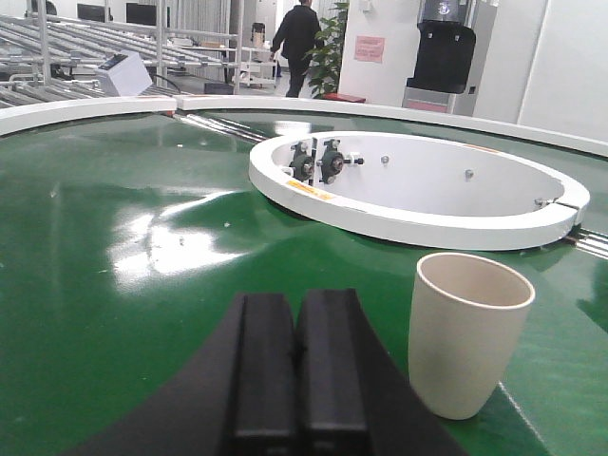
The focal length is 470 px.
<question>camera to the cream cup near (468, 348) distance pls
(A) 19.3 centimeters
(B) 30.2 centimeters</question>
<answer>(B)</answer>
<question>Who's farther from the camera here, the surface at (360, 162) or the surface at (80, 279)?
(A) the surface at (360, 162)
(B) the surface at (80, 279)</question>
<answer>(A)</answer>
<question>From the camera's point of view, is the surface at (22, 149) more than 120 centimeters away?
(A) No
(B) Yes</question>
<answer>(A)</answer>
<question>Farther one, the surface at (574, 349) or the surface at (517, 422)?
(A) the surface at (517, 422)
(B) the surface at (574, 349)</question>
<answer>(B)</answer>
